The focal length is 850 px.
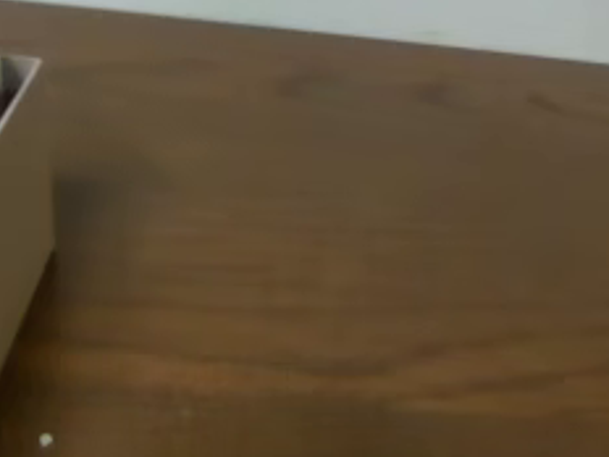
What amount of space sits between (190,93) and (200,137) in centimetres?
5.1

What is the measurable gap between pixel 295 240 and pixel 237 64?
7.43 inches

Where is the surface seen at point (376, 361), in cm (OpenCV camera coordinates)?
(3.0, 5.3, 35.0)

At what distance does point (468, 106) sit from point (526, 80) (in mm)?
69

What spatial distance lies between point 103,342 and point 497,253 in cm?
18.7

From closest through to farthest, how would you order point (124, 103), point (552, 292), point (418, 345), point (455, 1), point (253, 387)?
point (253, 387), point (418, 345), point (552, 292), point (124, 103), point (455, 1)

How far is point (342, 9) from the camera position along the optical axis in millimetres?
595

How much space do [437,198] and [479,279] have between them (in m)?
0.067

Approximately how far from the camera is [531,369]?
0.351 metres

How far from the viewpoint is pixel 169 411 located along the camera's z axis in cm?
32.1

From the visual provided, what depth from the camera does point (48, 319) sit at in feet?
1.162

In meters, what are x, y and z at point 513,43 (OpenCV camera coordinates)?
(0.153, -0.135, 0.603)

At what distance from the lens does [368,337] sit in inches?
14.13

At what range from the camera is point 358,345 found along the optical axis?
356mm

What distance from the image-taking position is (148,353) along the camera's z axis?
343mm

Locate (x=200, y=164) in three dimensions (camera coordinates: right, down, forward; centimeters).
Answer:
(-5.3, -3.5, 45.5)

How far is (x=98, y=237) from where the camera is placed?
0.398 meters

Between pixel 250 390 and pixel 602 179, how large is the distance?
25.6cm

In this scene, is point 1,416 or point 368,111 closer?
point 1,416

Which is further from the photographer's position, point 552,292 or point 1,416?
point 552,292

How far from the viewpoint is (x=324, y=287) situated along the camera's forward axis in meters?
0.383

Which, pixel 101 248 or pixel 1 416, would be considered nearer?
pixel 1 416

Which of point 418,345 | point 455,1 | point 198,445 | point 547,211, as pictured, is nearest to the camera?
point 198,445
